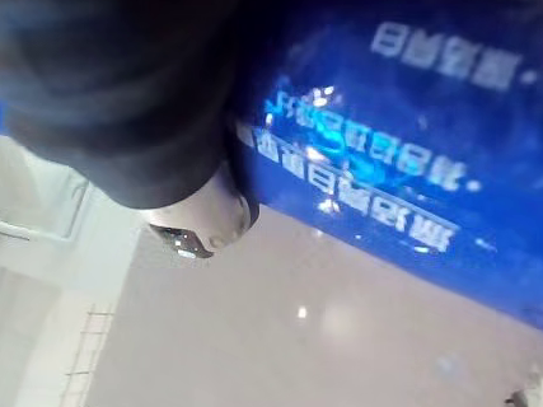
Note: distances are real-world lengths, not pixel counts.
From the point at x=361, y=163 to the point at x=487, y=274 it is 2.6cm.
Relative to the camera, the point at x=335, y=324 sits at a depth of 86.9cm.
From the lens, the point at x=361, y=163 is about 6.7cm away.
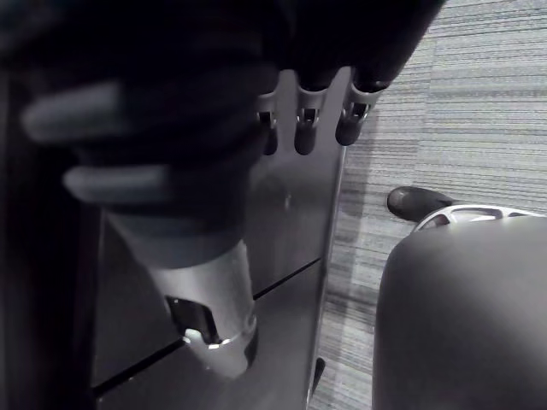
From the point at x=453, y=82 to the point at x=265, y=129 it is 64.2cm.
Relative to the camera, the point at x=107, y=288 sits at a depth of 8.9cm.
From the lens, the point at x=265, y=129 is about 6.7cm away.
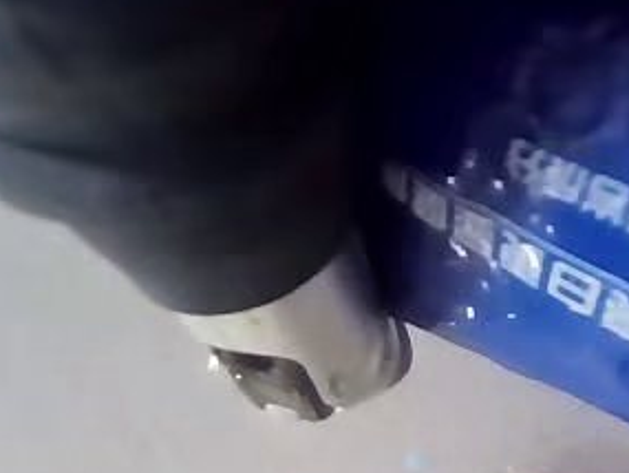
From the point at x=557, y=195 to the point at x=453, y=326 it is 2.6cm.
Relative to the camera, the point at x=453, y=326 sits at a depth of 9.0cm.
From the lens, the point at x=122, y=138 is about 6.4cm away.
